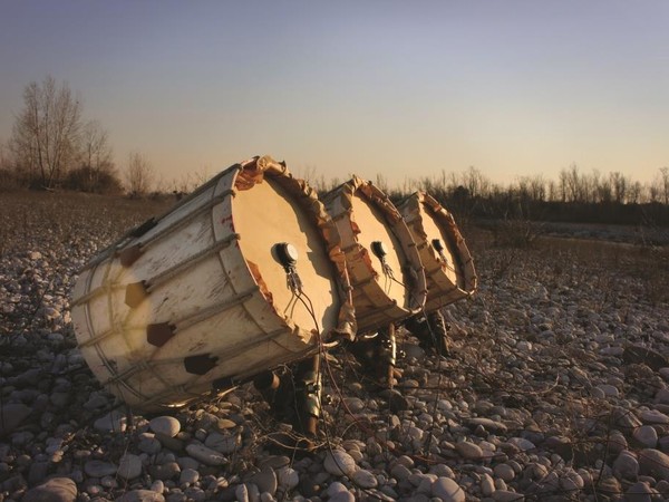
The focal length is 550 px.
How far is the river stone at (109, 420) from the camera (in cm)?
306.2
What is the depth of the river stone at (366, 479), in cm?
282.0
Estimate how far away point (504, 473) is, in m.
3.057
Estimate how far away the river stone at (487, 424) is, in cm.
365.2
